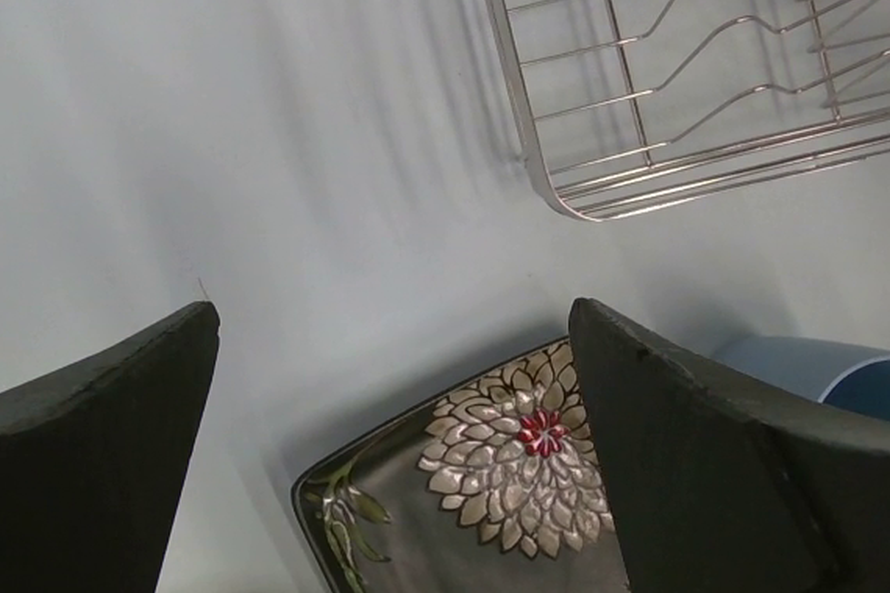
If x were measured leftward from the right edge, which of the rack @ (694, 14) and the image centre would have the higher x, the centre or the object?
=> the centre
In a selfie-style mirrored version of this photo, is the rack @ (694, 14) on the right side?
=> no
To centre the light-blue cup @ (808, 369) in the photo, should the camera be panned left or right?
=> right
